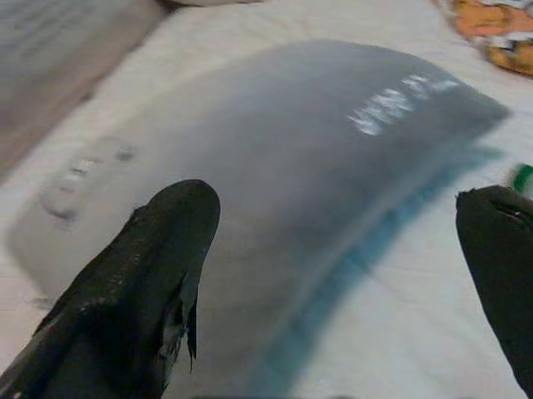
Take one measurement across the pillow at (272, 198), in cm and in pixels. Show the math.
Physical span ≈ 18.8 cm
Edge pixels: (165, 97), (337, 259)
Apparent span = √((337 - 165)² + (259 - 97)²) = 236 px
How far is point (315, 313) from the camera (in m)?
0.309
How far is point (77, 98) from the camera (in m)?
0.711
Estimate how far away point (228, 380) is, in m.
0.200
